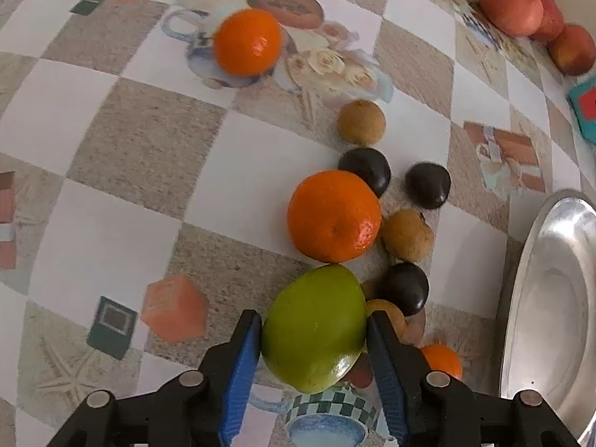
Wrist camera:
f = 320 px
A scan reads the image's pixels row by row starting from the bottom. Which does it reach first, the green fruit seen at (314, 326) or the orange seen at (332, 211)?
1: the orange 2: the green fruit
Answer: 2
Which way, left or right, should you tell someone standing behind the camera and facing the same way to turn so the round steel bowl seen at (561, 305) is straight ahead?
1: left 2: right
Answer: 2
